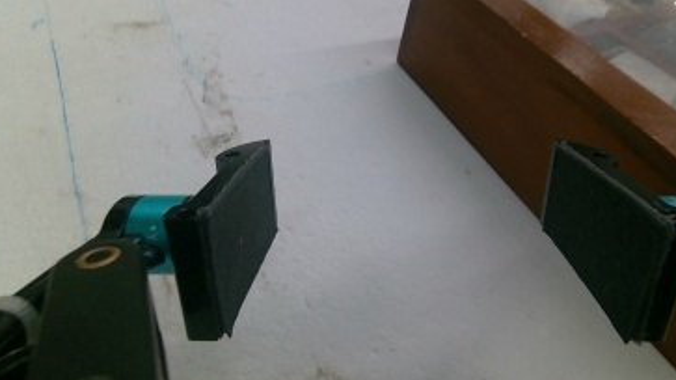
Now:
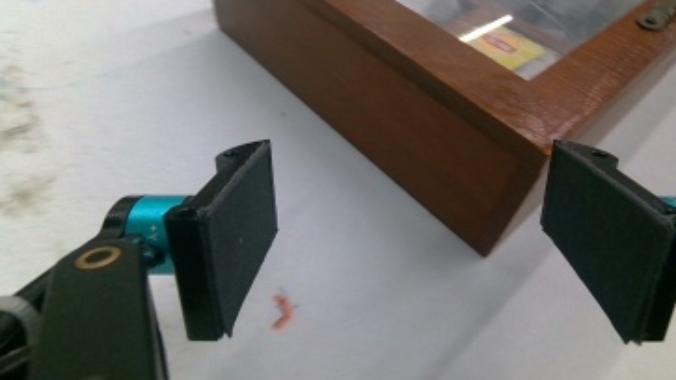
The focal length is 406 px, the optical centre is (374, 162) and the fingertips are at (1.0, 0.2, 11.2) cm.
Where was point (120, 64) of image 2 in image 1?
[305, 84]
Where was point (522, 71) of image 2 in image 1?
out of view
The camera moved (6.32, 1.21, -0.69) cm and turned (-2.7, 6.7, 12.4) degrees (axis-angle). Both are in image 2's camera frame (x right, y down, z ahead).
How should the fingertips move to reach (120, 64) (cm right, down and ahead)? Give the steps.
Same point in image 1: (305, 84)
Lens distortion: small
Without the rotation = (305, 84) rotated by (2.7, -6.7, -12.4) degrees = (236, 84)
Parallax in x = 236 - 120 = 116 px
Pixels from centre = 236 - 374 = -138 px
Depth = (focal length × move right - pixels from centre × move ahead) / parallax = (406 × 6.32 - (-138) × (-0.69)) / 116 = (2565.92 - 95.22) / 116 = 2470.7 / 116 = 21.3 cm
Right of the camera ≈ -13.5 cm
Down from the camera ≈ -5.2 cm
From the fingertips = (right, down, depth) - fingertips = (-13.5, -5.2, 21.3) - (1.0, 0.2, 11.2) = (-14.5, -5.4, 10.1) cm
Would closing now pinch that exact spot? no
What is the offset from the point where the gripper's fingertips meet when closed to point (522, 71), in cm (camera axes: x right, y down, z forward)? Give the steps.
Same point in image 1: out of view, so can't triangulate
Depth ≈ 14.5 cm
Right of the camera = (x - centre x) × depth / focal length = (522 - 374) × 14.5 / 406 = 5.3 cm
Down from the camera = (y - centre y) × depth / focal length = (71 - 162) × 14.5 / 406 = -3.2 cm
From the fingertips = (right, down, depth) - fingertips = (5.3, -3.2, 14.5) - (1.0, 0.2, 11.2) = (4.3, -3.4, 3.3) cm
Would closing now pinch that exact spot? no
